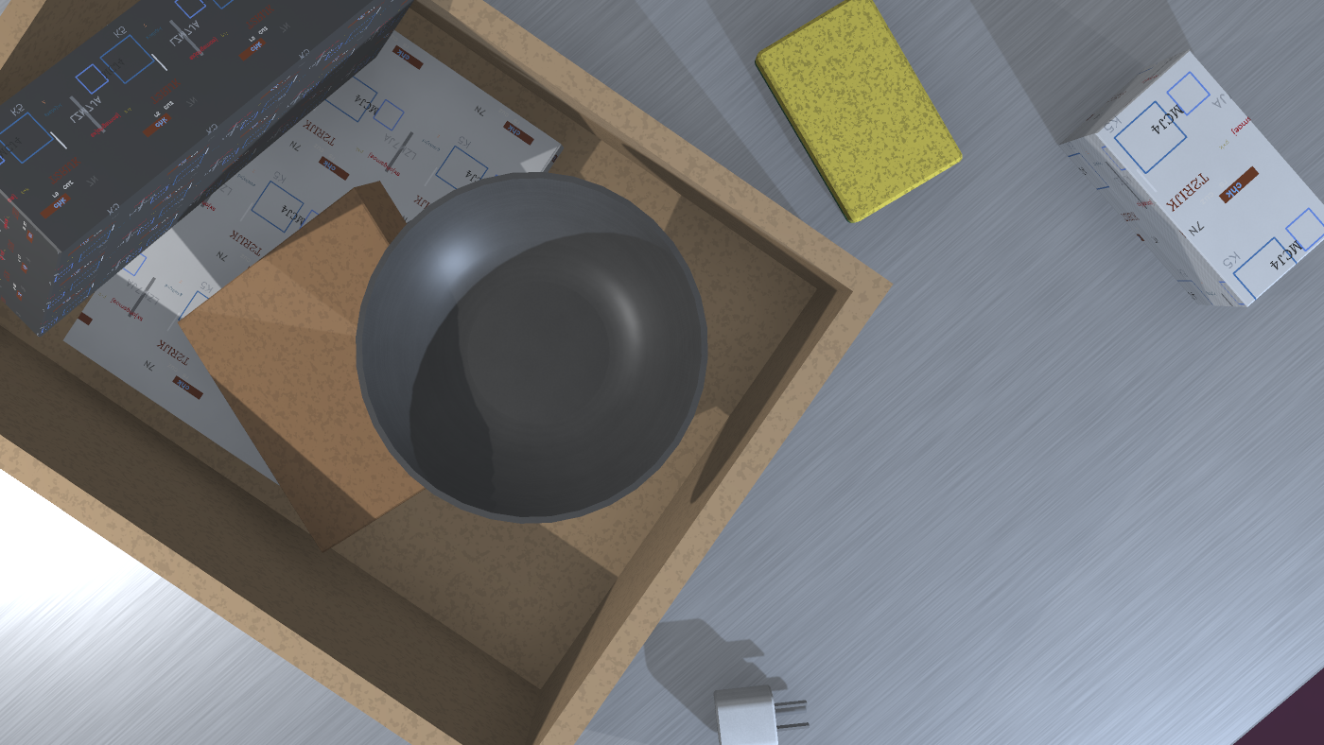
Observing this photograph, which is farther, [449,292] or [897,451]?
[897,451]

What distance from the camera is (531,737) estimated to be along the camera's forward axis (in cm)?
81.0

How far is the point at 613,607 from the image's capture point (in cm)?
84.1

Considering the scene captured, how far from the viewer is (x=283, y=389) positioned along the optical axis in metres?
0.847

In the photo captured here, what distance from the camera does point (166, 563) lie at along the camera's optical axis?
0.751 metres

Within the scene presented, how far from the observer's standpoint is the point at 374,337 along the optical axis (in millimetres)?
770

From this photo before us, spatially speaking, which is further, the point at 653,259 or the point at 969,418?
the point at 969,418

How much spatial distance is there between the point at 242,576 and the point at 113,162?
22.3 cm

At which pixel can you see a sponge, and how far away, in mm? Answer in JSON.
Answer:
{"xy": [858, 108], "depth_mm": 882}

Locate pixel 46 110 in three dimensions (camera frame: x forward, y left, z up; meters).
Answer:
(0.644, 0.242, 0.103)

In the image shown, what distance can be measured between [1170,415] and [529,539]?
1.202ft

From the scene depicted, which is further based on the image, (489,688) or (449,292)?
(489,688)

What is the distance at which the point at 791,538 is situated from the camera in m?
0.923

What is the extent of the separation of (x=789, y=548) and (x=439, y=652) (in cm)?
20.4

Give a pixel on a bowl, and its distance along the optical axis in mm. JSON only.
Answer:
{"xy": [531, 347], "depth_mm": 801}

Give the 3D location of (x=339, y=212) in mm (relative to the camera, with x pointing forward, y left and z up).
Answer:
(809, 159, 79)

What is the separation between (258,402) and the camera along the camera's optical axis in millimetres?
855

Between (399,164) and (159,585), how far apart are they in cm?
27.6

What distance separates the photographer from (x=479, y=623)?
92.2 cm
